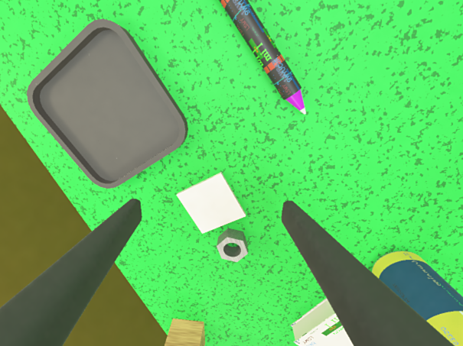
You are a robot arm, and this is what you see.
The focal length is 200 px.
From the camera, how far is the cube at <185, 335>? Roughly is fine. Answer: 29 centimetres
I need the approach-axis distance from the fingertips to the can. Roughly is fine. Answer: 3 centimetres
Find which of the marker and the tray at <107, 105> is closer to the robot's fingertips. Answer: the marker
Is the nut on the left or right of the gripper as seen in the photo? Answer: right
Relative to where the hand is now, is the cube at <185, 335> left or right? Answer: left
Across and up/down, how far is pixel <159, 102> from where the TCP is pointing? Roughly is fine. Answer: 5 centimetres left, 6 centimetres up
